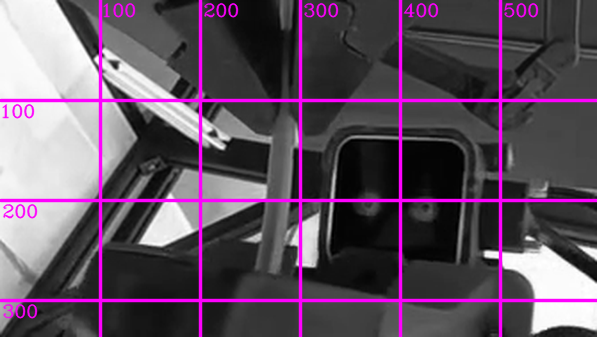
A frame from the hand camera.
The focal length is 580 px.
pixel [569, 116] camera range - 2.32 m.
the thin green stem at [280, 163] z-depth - 0.10 m.
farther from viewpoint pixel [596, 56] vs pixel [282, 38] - Pixel [596, 56].
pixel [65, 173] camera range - 0.57 m.
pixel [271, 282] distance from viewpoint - 0.09 m.
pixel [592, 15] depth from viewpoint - 2.00 m.
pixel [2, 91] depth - 0.49 m.
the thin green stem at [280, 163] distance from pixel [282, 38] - 0.02 m.
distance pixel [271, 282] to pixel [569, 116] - 2.51 m.
